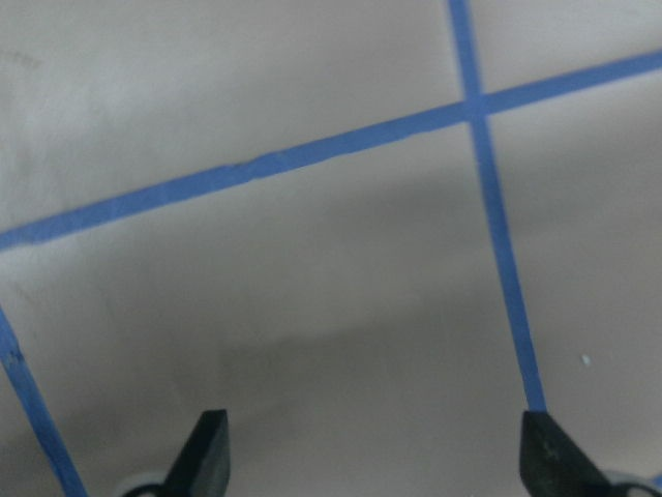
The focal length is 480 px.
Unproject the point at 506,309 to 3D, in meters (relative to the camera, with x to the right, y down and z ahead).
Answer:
(0.090, 0.031, 0.250)

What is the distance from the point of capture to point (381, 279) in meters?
0.238

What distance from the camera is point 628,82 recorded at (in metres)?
0.237

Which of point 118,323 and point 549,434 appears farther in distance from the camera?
point 118,323

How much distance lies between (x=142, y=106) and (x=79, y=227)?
6.1 cm

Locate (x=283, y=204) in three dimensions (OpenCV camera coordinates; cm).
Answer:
(-2.3, -2.2, 22.6)

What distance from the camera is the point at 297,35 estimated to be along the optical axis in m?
0.213

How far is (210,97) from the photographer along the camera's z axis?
21.4cm

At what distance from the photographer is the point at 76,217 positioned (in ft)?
0.706

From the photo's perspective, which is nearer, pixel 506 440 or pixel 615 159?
pixel 615 159

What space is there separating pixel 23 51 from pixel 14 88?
1.6 centimetres

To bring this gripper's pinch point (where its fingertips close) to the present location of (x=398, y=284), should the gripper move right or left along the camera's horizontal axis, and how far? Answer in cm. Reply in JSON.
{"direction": "right", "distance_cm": 2.0}

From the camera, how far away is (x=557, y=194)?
242 millimetres

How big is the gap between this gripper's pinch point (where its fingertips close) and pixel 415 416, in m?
0.103

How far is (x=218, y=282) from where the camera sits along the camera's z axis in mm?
228

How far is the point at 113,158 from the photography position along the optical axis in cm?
21.3

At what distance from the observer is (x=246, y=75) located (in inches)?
8.42

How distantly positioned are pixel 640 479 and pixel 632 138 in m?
0.198

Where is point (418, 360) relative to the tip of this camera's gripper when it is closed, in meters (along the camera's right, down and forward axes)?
(0.031, 0.000, 0.088)

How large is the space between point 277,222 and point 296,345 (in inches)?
2.45

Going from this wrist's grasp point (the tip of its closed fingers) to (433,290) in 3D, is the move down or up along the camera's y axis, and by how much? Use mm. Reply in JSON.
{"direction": "up", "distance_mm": 37}

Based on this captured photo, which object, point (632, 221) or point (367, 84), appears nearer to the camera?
point (367, 84)

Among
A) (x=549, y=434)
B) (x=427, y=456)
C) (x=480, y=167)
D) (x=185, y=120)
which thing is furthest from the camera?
(x=427, y=456)

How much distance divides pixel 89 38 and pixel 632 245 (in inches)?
11.06

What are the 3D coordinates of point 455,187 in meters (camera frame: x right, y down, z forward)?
(0.060, -0.031, 0.235)

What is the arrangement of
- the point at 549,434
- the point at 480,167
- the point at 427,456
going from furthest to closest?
the point at 427,456 > the point at 480,167 > the point at 549,434

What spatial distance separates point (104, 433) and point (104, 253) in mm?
89
